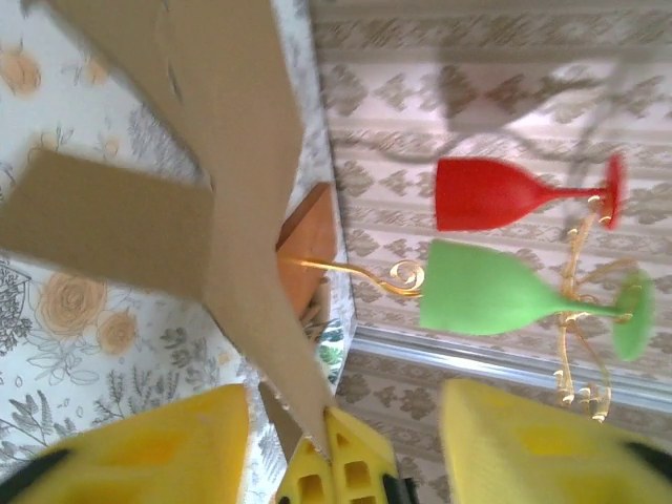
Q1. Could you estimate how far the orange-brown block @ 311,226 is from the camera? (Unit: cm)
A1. 50.9 centimetres

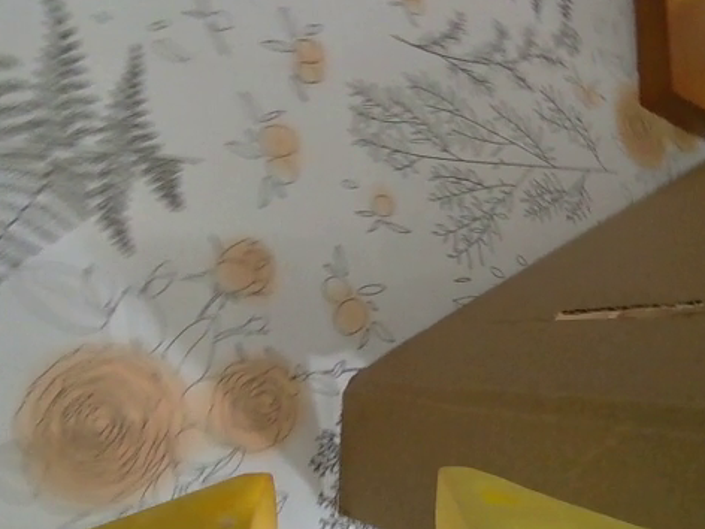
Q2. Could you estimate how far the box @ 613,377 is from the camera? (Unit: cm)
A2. 11.6 centimetres

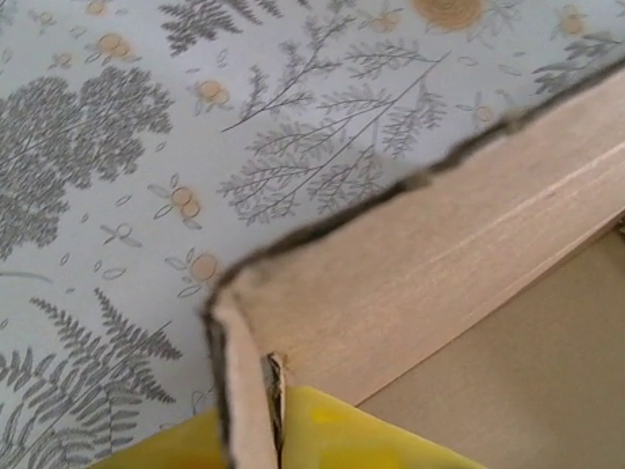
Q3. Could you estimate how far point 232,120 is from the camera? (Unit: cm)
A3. 26.9 centimetres

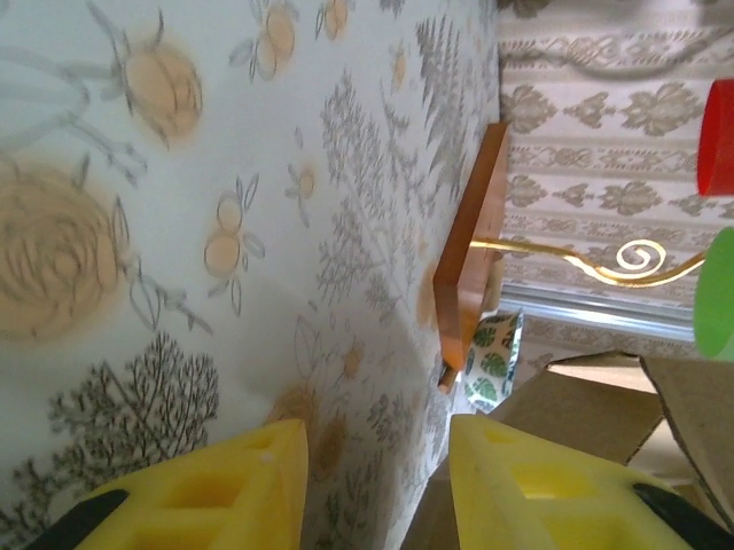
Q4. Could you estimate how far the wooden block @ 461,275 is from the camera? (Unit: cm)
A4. 31.9 centimetres

